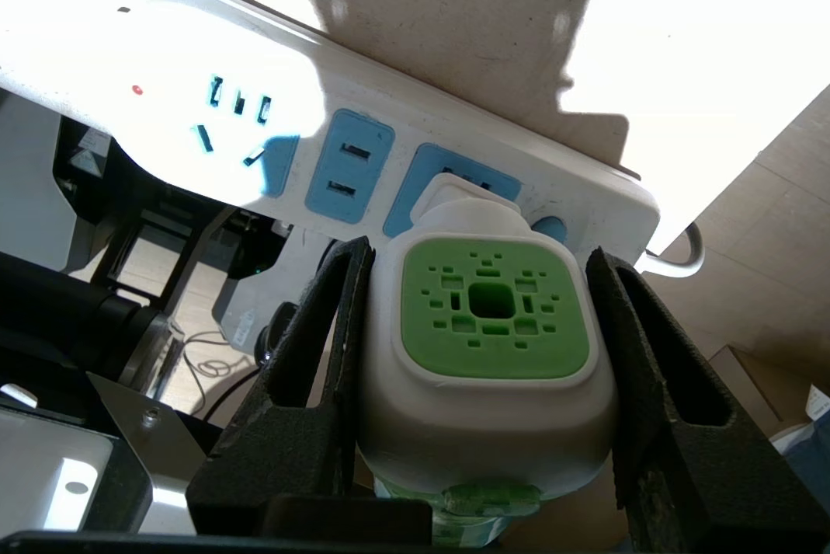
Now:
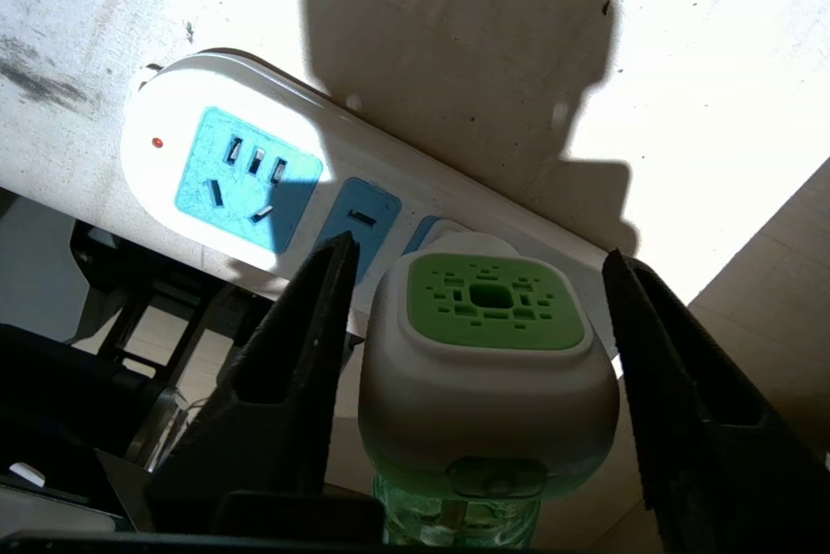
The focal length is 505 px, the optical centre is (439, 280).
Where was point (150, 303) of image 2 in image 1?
[140, 234]
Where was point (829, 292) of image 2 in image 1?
[828, 229]
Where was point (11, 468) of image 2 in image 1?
[2, 389]
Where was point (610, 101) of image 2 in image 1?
out of view
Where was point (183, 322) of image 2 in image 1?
[175, 254]
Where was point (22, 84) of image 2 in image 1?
out of view
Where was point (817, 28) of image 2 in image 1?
out of view
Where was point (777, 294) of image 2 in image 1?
[776, 231]
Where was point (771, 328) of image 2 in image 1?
[766, 265]
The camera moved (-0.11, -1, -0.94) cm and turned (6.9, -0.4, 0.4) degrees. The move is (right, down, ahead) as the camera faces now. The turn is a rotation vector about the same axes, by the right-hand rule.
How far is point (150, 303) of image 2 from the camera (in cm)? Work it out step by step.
In image 1: (140, 234)
Lens distortion: small
Corrected for the turn = (140, 234) rotated by (-6.9, 0.4, -0.4) degrees = (146, 297)
Shift in y = 297 - 303 = -6 px, too small to triangulate
Estimated depth ~ 78.8 cm
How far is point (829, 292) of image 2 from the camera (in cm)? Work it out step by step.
In image 1: (828, 229)
Lens distortion: small
Corrected for the turn = (828, 229) rotated by (-6.9, 0.4, -0.4) degrees = (831, 287)
Shift in y = 287 - 292 = -5 px, too small to triangulate
Estimated depth ~ 107.3 cm
